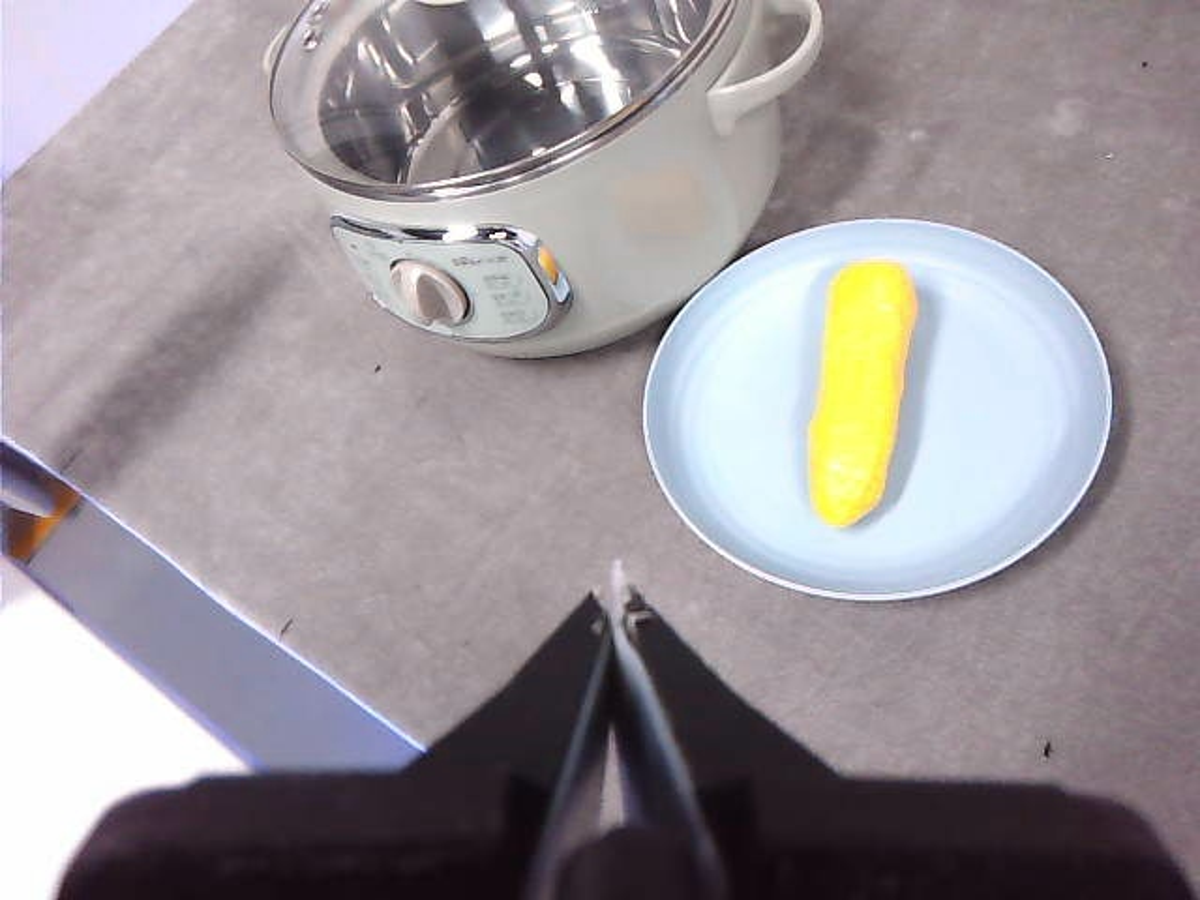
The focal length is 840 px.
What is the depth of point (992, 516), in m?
0.356
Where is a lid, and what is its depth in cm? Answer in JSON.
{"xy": [402, 98], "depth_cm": 47.3}
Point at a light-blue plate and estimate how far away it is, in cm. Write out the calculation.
Position in the image: (1005, 413)
Edges: (644, 409), (1110, 409)
Apparent size = 1110 - 644 = 466 px
Real size ≈ 19.9 cm
Depth = focal length · real size / apparent size = 840 · 19.9 / 466 = 35.9 cm
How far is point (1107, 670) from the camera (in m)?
0.322
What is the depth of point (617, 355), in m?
0.459
